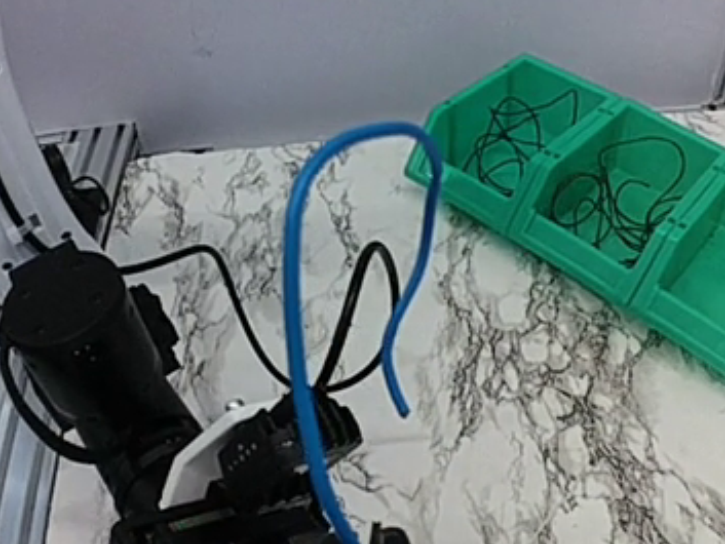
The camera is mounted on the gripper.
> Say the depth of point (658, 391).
The camera is 50.1 cm from point (658, 391).
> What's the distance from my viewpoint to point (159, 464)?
Approximately 29.8 cm.
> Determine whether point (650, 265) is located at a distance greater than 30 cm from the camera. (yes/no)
Yes
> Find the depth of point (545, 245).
Roughly 56.3 cm from the viewpoint.
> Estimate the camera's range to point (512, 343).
Roughly 54.2 cm.
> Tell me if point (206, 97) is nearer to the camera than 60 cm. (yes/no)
No
